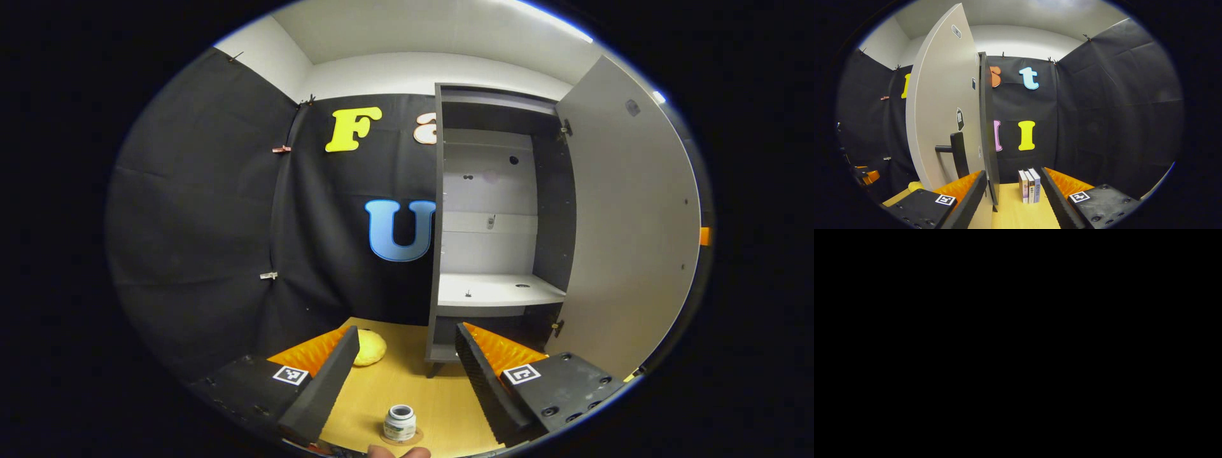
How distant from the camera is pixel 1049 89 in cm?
115.4

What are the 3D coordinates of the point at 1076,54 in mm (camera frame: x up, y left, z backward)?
(580, -509, -785)

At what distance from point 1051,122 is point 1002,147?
21.63 inches

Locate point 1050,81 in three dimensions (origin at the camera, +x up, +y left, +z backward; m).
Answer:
(0.401, -0.348, -1.167)

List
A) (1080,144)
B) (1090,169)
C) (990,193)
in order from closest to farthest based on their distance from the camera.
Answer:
(990,193) → (1090,169) → (1080,144)

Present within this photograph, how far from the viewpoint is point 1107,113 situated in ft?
1.89

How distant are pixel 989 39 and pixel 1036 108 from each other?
1.08 metres

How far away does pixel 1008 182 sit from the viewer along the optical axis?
1.00 meters

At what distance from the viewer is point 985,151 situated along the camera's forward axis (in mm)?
417

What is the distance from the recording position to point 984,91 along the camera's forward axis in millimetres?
444

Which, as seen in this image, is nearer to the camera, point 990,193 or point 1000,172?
point 990,193

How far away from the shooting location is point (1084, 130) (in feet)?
2.54

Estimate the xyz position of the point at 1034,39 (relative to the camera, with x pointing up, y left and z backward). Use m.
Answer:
(1.124, -0.239, -1.247)

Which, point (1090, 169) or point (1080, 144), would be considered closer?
point (1090, 169)

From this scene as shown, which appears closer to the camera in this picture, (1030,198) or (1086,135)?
(1030,198)

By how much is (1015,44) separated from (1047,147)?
1.38 metres

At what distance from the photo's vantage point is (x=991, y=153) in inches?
18.81

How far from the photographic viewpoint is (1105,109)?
0.59 m

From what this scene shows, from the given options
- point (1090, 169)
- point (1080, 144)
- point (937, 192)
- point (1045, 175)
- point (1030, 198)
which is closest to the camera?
point (937, 192)

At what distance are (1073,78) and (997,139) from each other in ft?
2.99

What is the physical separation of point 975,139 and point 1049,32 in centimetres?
192.5

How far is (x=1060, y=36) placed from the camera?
135.4cm

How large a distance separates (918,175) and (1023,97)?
3.442 feet
